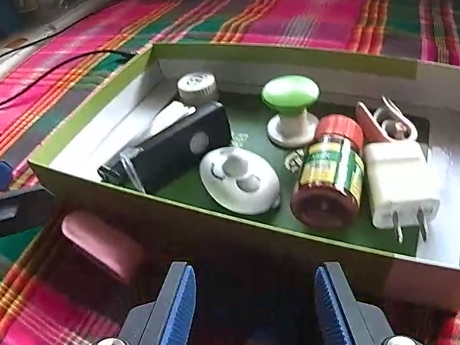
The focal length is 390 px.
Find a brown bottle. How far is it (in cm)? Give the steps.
Pixel: (329, 181)
Endpoints: (301, 163), (363, 183)
Size in pixels = √((363 − 301)² + (183 − 163)²) = 65 px
Real size ≈ 3.0 cm
Depth = focal length × real size ÷ size in pixels = 390 × 3.0 ÷ 65 = 18.0 cm
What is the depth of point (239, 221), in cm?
15.2
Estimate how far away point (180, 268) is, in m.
0.11
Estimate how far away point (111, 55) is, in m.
0.38
